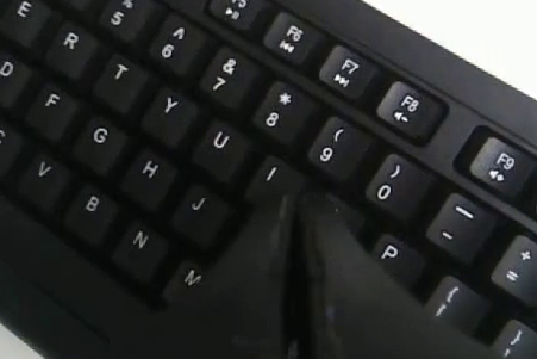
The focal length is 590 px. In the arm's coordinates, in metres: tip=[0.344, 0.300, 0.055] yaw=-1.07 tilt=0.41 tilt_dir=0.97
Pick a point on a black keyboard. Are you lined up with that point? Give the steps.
Black keyboard: at (130, 74)
Going straight down, the gripper lands at: (320, 224)
Offset right in the image ≈ -0.058 m
Offset up in the image ≈ 0.041 m
Image right, in the arm's axes = (cos(yaw), sin(yaw)) = (cos(-1.07), sin(-1.07)) = (0.480, -0.877)
Image up, in the arm's axes = (-sin(yaw), cos(yaw)) = (0.877, 0.480)
Move = offset right * image right + offset up * image up = -0.058 * (0.480, -0.877) + 0.041 * (0.877, 0.480) = (0.008, 0.071) m
New position = tip + move = (0.344, 0.300) + (0.008, 0.071) = (0.352, 0.371) m
Length of the move = sqrt(0.008^2 + 0.071^2) = 0.071 m
Lined up (within 0.02 m)? 0.071 >= 0.02, so no
